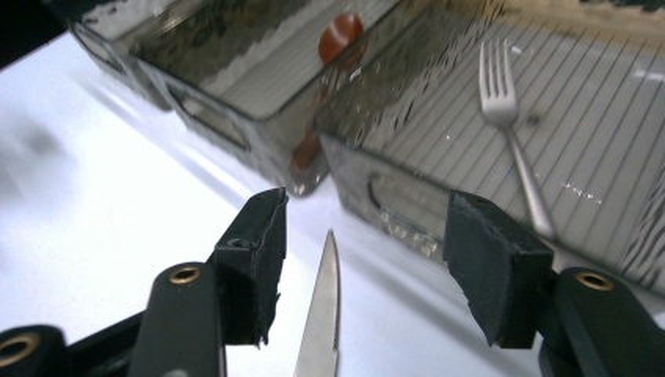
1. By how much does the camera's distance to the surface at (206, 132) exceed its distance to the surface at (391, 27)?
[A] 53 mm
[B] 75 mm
A
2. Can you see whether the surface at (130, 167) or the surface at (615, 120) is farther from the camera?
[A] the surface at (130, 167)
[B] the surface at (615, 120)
A
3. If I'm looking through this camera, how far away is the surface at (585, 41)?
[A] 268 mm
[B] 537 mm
A
